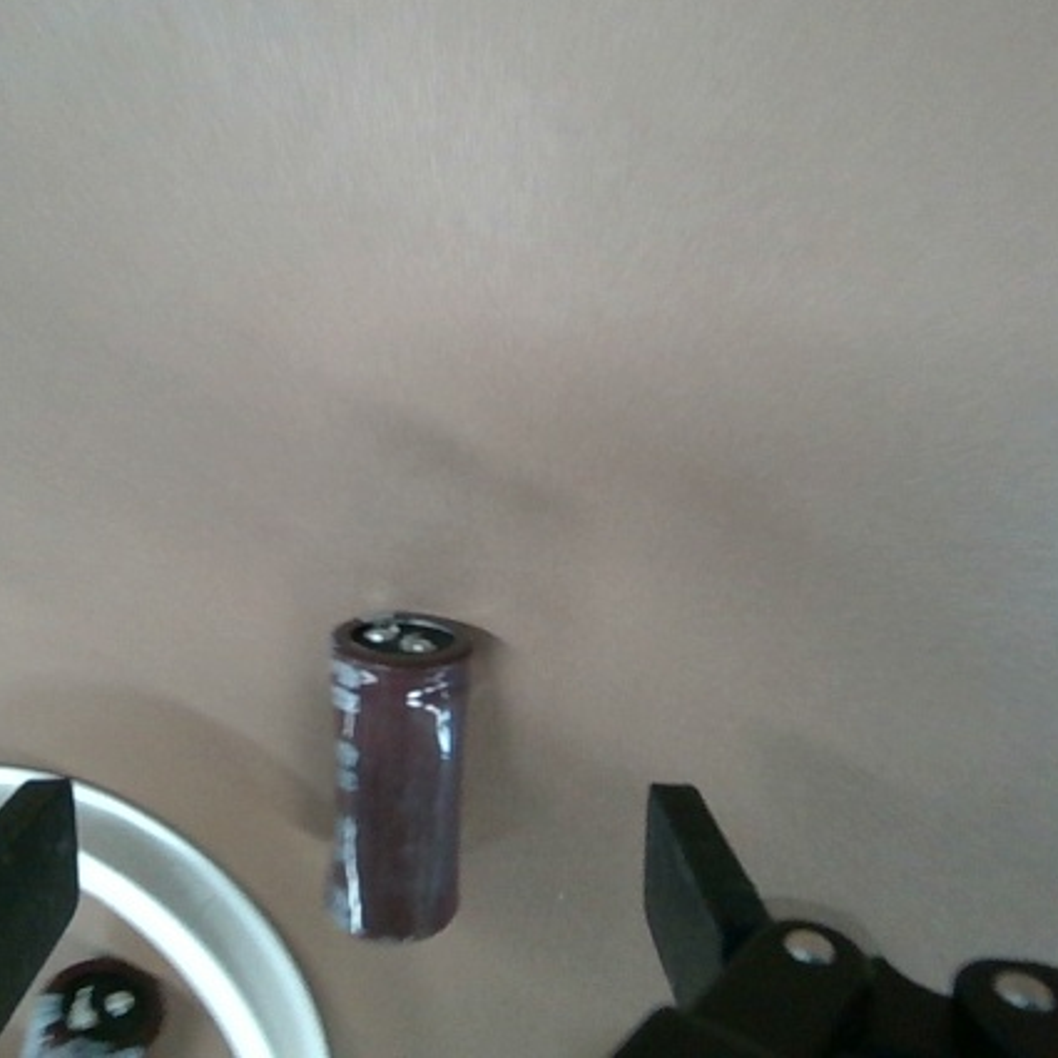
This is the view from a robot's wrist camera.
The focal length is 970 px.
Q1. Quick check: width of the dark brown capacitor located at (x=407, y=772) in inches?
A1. 1.0 in.

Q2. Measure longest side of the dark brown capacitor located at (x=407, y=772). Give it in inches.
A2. 2.6 in.

